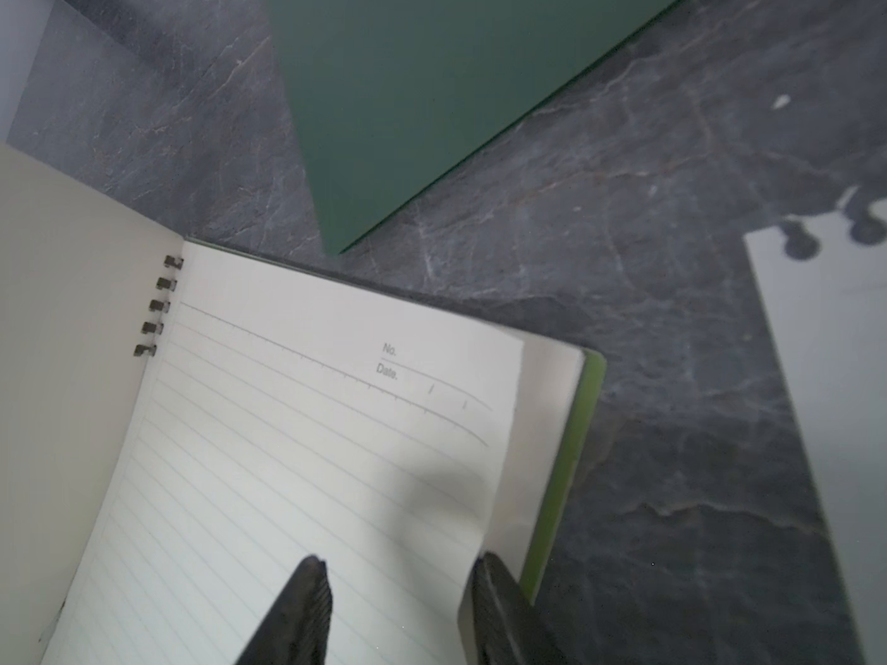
Query: To get the dark green notebook seen at (420, 49) straight ahead of the gripper, up or down in its camera view?
Result: In the wrist camera frame, the gripper points at the dark green notebook seen at (420, 49) by going up.
Query: Does reaching the top lined page seen at (319, 434) mean moving the hand left or right?
Result: From the hand's current position, the top lined page seen at (319, 434) is to the left.
Query: Moving forward 7 cm along where it's aimed, does the hand stay short of the dark green notebook seen at (420, 49)? Yes or no?
Result: yes
Query: From the tips of the fingers, how far forward along the approach axis is the top lined page seen at (319, 434)?
Result: To be level with the top lined page seen at (319, 434), the gripper must still advance 4.2 cm.
